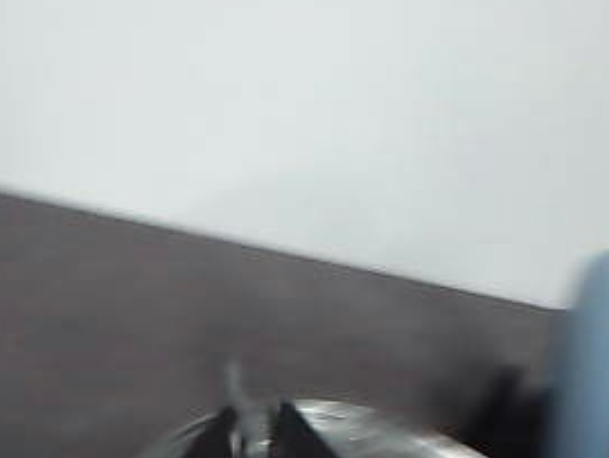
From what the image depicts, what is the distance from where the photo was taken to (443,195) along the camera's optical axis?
873mm

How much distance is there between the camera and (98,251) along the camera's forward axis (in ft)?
2.445

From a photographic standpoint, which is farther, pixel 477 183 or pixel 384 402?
pixel 477 183

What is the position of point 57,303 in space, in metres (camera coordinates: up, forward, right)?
(-0.049, 0.678, -0.164)

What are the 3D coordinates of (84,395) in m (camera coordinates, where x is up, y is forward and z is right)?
(-0.101, 0.619, -0.133)

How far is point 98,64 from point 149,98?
0.154 feet

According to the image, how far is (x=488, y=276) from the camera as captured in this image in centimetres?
93.5

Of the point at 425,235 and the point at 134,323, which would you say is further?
the point at 425,235

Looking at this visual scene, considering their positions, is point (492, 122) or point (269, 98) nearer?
point (269, 98)

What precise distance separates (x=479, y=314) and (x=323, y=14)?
30.9 cm

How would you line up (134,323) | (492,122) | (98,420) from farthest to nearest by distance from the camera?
(492,122)
(134,323)
(98,420)

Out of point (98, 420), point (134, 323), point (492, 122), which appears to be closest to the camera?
point (98, 420)

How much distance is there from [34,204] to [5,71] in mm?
103

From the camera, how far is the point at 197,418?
2.102ft

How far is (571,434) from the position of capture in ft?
1.791

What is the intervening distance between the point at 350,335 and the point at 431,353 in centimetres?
7.3

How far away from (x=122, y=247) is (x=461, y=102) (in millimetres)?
295

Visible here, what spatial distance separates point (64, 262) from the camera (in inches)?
28.16

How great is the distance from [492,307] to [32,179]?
421 millimetres

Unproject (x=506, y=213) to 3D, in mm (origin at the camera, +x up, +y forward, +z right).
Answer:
(14, 902, 176)

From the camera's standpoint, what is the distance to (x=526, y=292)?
3.137 feet

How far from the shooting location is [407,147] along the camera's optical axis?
0.838 metres

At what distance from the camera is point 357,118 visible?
0.811m
